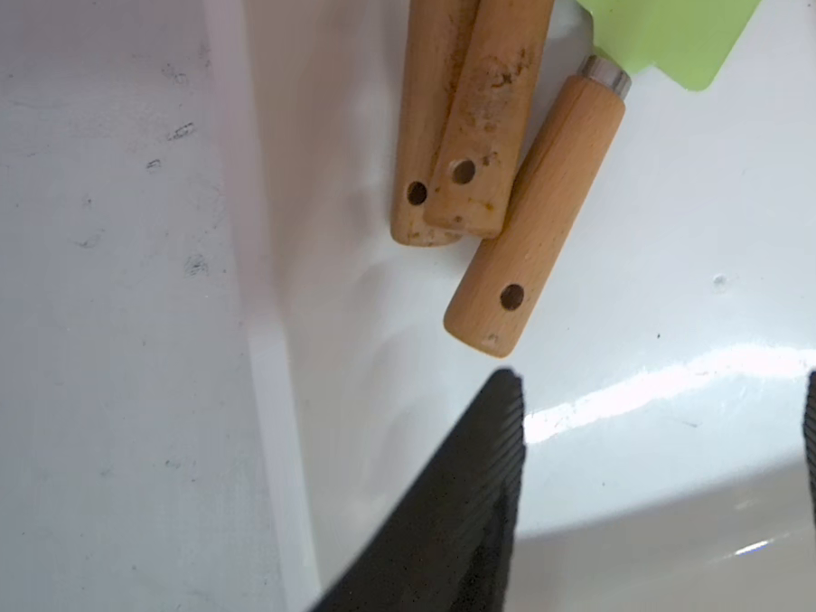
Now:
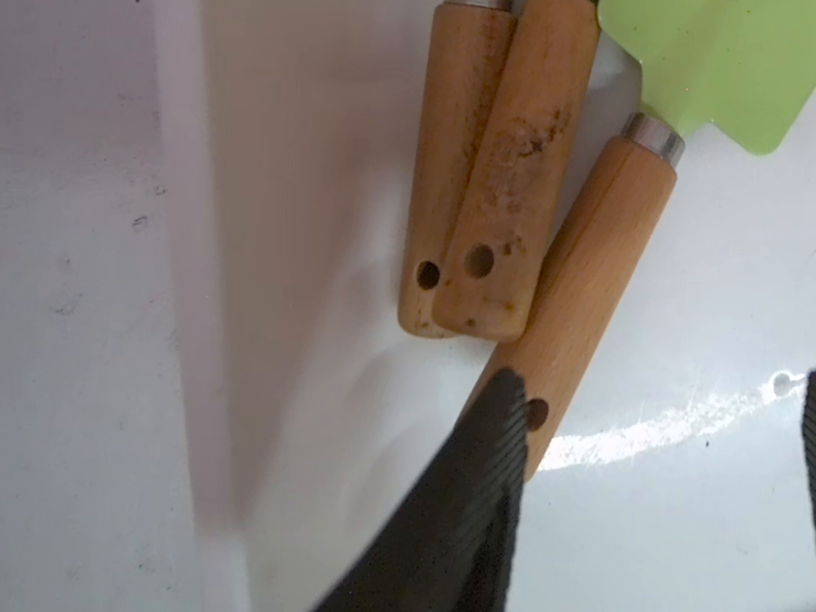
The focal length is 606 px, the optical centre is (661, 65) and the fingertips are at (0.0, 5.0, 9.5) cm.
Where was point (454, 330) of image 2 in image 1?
[443, 227]
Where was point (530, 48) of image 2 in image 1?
out of view
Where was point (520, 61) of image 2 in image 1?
[490, 10]
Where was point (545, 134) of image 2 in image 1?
[513, 69]
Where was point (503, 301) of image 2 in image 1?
[484, 202]
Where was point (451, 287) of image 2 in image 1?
[440, 193]
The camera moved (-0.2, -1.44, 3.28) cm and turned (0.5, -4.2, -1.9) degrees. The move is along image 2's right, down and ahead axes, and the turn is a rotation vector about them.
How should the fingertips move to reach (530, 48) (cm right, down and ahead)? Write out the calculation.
Match in image 1: out of view, so can't triangulate
Depth by eye ~ 15.2 cm
Right of the camera = (x - centre x) * depth / focal length = (530 - 661) * 15.2 / 606 = -3.3 cm
Down from the camera = (y - centre y) * depth / focal length = (48 - 65) * 15.2 / 606 = -0.4 cm
From the fingertips = (right, down, depth) - fingertips = (-3.3, -0.4, 15.2) - (0.0, 5.0, 9.5) = (-3.3, -5.4, 5.7) cm
Would closing now pinch that exact spot? no
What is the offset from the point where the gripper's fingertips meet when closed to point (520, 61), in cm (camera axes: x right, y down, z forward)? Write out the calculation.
Match in image 1: (490, 10)
Lens distortion: small, but non-square pixels can throw off triangulation
Depth by eye ~ 15.2 cm
Right of the camera = (x - centre x) * depth / focal length = (520 - 661) * 15.2 / 606 = -3.5 cm
Down from the camera = (y - centre y) * depth / focal length = (61 - 65) * 15.2 / 606 = -0.1 cm
From the fingertips = (right, down, depth) - fingertips = (-3.5, -0.1, 15.2) - (0.0, 5.0, 9.5) = (-3.5, -5.1, 5.7) cm
Would closing now pinch that exact spot? no
